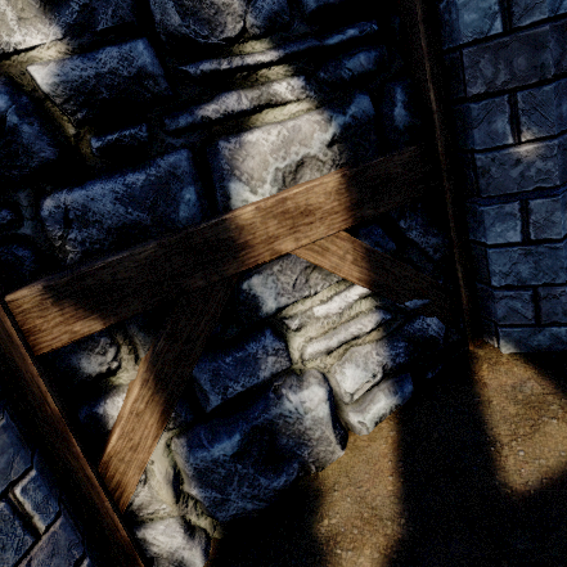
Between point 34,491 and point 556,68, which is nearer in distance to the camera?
point 34,491

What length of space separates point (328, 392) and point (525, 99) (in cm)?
170

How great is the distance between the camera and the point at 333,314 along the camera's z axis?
2234mm

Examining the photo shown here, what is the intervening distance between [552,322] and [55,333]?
7.99ft

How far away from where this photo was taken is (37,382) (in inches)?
65.3

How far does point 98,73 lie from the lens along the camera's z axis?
1.58 meters

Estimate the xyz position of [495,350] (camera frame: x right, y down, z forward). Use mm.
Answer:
(1240, 376, 2500)

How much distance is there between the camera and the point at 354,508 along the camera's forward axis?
212 centimetres

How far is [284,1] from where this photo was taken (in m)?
1.76

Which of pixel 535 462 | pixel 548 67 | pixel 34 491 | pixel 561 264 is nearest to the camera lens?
pixel 34 491

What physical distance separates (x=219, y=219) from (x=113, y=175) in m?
0.50

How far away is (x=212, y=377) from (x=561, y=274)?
72.1 inches

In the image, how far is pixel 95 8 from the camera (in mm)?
1531

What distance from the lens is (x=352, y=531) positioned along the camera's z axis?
6.70 feet

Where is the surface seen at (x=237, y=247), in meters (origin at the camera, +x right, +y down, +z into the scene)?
(-0.21, -0.17, 1.85)

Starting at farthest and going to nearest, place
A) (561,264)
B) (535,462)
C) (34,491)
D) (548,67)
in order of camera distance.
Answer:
(561,264)
(535,462)
(548,67)
(34,491)

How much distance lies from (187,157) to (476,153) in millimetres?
1401

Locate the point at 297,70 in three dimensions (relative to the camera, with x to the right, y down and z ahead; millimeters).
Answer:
(66, -1020, 1866)

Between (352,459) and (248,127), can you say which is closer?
(248,127)

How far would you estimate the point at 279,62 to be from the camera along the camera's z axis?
1.83 meters

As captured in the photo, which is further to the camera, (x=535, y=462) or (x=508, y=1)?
(x=535, y=462)

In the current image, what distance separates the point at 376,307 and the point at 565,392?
3.26 ft

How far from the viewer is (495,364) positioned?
7.96 feet
